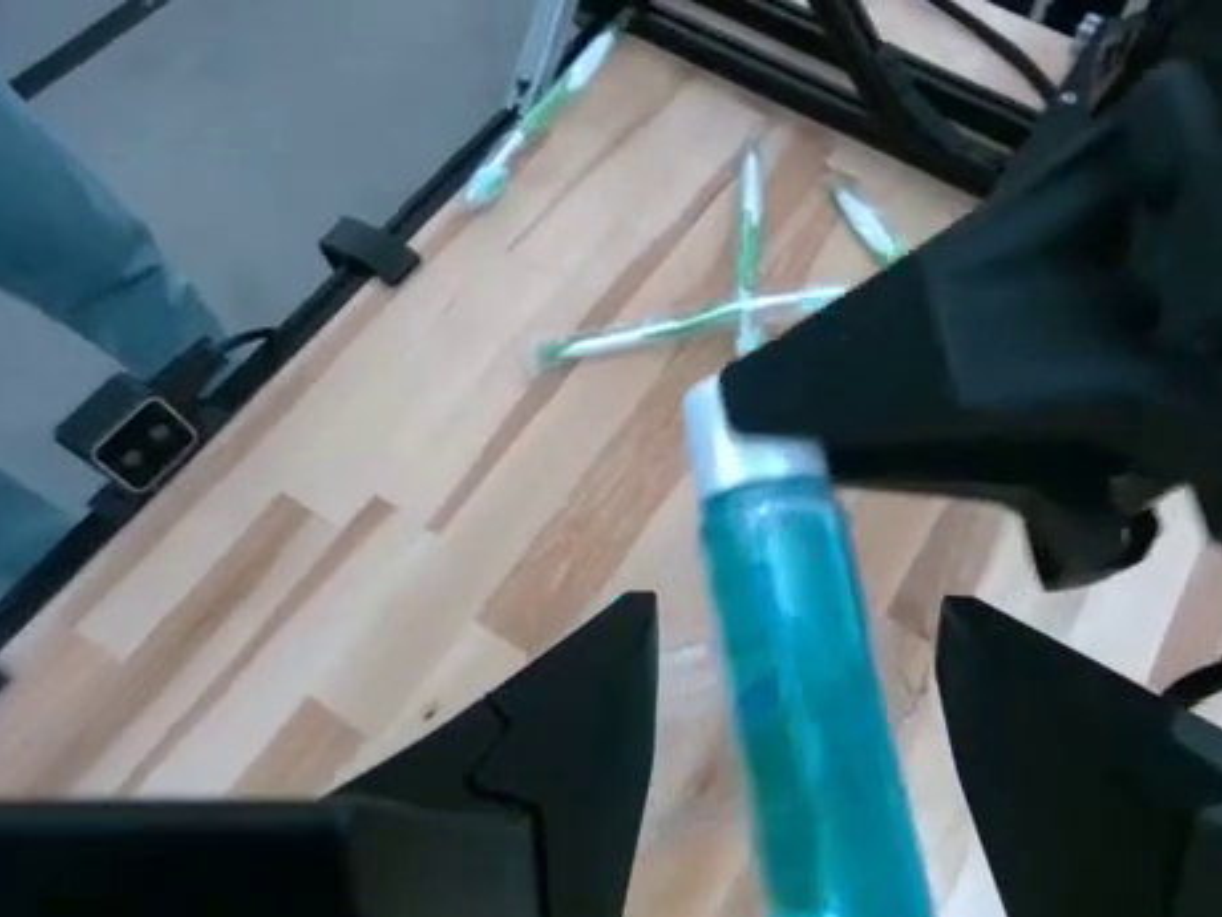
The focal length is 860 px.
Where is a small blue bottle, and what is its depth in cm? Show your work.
Position in the image: (832, 809)
Edges: (732, 681), (868, 656)
Size in pixels = sqrt((868 - 732)**2 + (681 - 656)**2) = 138 px
Physical size ~ 2.0 cm
Distance from the camera = focal length * physical size / size in pixels = 860 * 2.0 / 138 = 12.5 cm
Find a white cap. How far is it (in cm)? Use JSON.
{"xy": [737, 461], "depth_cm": 13.6}
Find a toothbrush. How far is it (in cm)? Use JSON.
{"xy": [490, 176], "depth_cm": 54.6}
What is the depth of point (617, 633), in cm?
9.2
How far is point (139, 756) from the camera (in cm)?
40.4
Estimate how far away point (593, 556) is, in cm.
45.5
